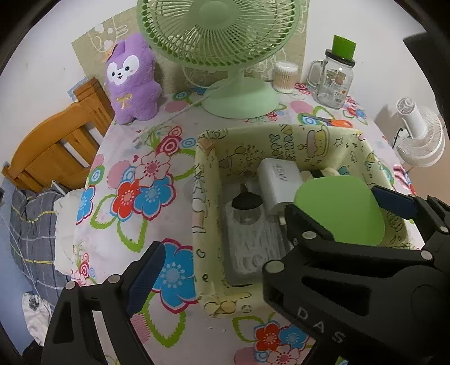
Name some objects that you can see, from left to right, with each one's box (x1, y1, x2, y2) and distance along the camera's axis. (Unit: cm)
purple plush toy: [107, 33, 162, 124]; 28.4 cm
white 45W charger: [257, 158, 303, 215]; 16.9 cm
cotton swab container: [273, 61, 299, 93]; 30.7 cm
orange handled scissors: [302, 113, 353, 128]; 29.8 cm
glass mason jar mug: [307, 50, 355, 109]; 28.1 cm

